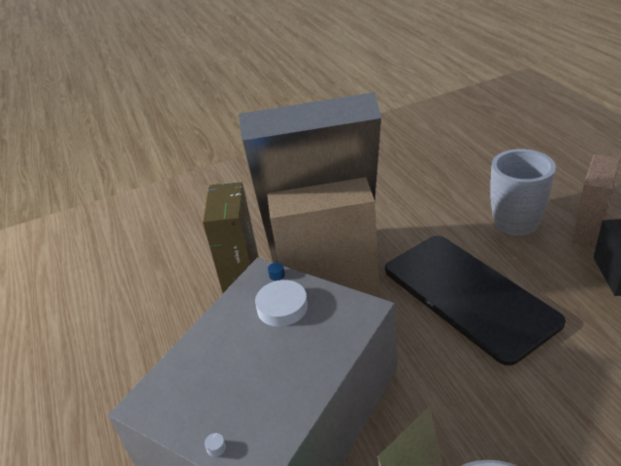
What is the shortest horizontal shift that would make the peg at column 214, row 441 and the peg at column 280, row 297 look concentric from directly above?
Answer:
0.12m.
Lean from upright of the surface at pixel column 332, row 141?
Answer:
23 degrees.
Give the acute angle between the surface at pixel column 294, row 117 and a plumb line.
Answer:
67 degrees.
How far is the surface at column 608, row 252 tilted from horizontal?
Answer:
90 degrees.
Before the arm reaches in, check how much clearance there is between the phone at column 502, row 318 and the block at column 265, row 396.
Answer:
0.07m.
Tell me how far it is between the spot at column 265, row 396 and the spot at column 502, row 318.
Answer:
0.23m.
